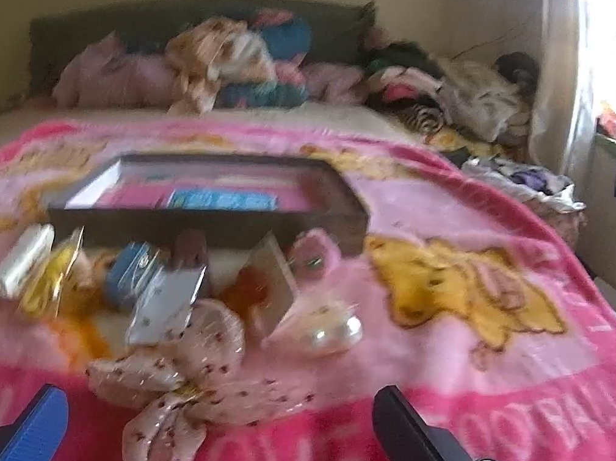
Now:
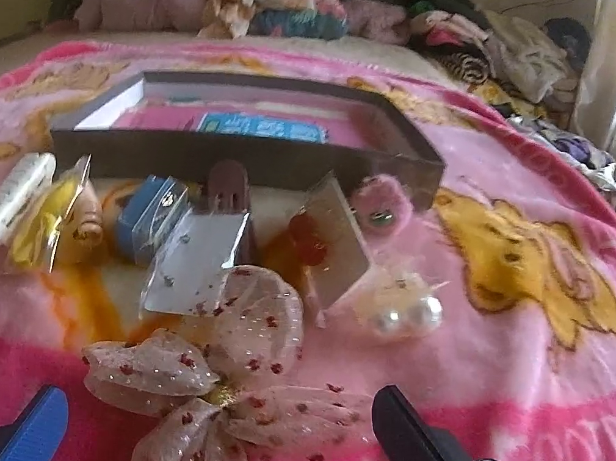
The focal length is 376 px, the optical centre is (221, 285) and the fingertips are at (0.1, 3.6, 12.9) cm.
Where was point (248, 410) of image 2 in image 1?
[204, 397]
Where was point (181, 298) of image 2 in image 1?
[155, 332]
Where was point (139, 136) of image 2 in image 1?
[118, 213]
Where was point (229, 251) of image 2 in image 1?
[190, 297]
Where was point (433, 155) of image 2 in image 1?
[361, 208]
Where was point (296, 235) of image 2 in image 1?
[243, 282]
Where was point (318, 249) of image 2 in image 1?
[259, 291]
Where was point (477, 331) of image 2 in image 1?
[396, 341]
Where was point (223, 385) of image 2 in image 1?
[188, 386]
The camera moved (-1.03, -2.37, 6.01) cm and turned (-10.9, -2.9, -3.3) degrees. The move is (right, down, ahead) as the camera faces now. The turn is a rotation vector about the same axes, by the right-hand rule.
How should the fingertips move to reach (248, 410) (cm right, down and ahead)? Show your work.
Match in image 1: (204, 397)
Lens distortion: small
Corrected for the turn = (204, 397) rotated by (10.9, 2.9, 3.3) degrees = (219, 322)
Shift in y = 322 - 410 = -88 px
Pixels from centre = 322 - 285 = 37 px
Depth = (focal length * move down - pixels from centre * move ahead) / shift = (376 * (-2.37) - 37 * 6.01) / (-88) = (-891.12 - 222.37) / (-88) = -1113.49 / (-88) = 12.7 cm
Right of the camera ≈ 0.9 cm
Down from the camera ≈ 4.4 cm
Offset = (right, down, depth) - fingertips = (0.9, 4.4, 12.7) - (0.1, 3.6, 12.9) = (0.8, 0.8, -0.2) cm
Would closing now pinch that exact spot? yes
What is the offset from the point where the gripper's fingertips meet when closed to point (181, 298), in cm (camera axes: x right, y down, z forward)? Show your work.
Match in image 1: (155, 332)
Lens distortion: small
Corrected for the turn = (155, 332) rotated by (10.9, 2.9, 3.3) degrees = (174, 257)
Shift in y = 257 - 298 = -41 px
Pixels from centre = 257 - 285 = -28 px
Depth = (focal length * move down - pixels from centre * move ahead) / shift = (376 * (-2.37) - (-28) * 6.01) / (-41) = (-891.12 - (-168.28)) / (-41) = -722.84 / (-41) = 17.6 cm
Right of the camera = (x - centre x) * depth / focal length = (181 - 221) * 17.6 / 376 = -1.9 cm
Down from the camera = (y - centre y) * depth / focal length = (298 - 285) * 17.6 / 376 = 0.6 cm
Offset = (right, down, depth) - fingertips = (-1.9, 0.6, 17.6) - (0.1, 3.6, 12.9) = (-2.0, -3.0, 4.7) cm
Would closing now pinch that exact spot? no
